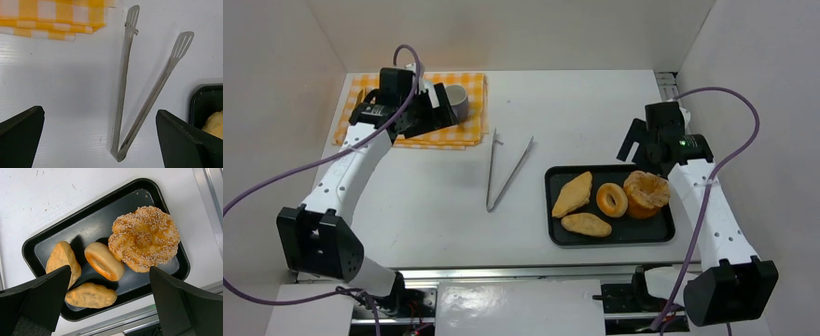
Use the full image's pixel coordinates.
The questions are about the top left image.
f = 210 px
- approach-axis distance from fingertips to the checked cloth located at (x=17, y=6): 186 mm
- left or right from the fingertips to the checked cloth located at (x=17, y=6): left
